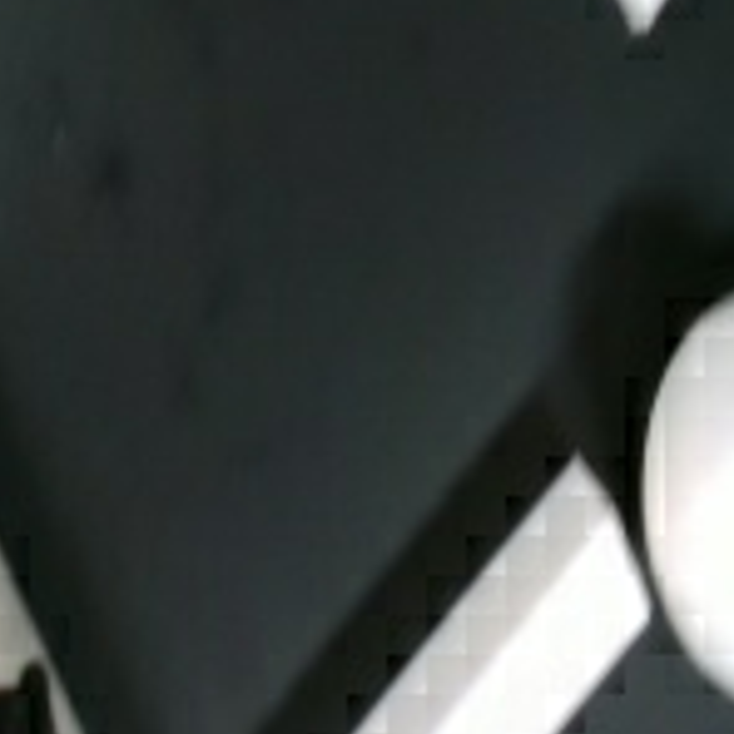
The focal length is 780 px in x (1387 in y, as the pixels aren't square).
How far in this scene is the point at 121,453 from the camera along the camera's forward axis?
233 mm

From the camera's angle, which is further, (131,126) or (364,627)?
(364,627)

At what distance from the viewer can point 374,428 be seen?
238mm

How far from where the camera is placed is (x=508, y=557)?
23.6cm

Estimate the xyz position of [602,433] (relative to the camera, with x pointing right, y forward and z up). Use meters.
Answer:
(0.073, 0.244, -0.012)

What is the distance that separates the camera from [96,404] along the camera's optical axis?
23.1 centimetres

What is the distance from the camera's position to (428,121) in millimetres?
230

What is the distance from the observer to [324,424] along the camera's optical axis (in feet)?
0.78

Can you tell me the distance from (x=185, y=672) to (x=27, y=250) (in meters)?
0.09

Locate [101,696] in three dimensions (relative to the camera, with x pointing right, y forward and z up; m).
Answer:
(-0.081, 0.241, -0.057)

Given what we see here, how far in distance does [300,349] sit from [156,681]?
0.07 meters

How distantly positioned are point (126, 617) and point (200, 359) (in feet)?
0.17

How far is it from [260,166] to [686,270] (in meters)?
0.13

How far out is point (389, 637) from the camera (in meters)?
0.25

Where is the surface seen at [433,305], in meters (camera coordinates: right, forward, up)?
(0.020, 0.236, 0.011)

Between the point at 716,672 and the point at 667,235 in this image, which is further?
the point at 667,235

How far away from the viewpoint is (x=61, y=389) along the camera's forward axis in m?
0.23

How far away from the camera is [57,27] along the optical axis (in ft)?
0.72

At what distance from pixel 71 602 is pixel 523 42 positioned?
0.17 meters

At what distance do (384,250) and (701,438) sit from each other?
0.298 feet

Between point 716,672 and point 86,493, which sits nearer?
point 716,672
